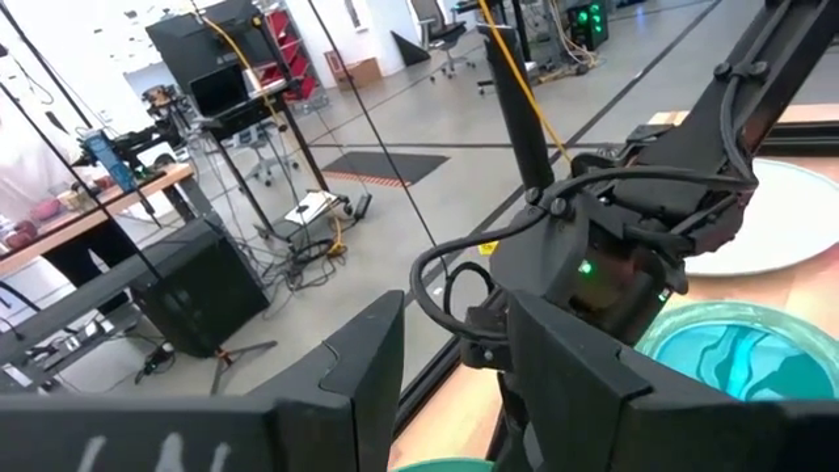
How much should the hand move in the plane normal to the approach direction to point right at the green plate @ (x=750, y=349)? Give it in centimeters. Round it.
right: 29, down: 17
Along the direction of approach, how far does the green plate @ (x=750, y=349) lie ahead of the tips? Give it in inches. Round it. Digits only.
9
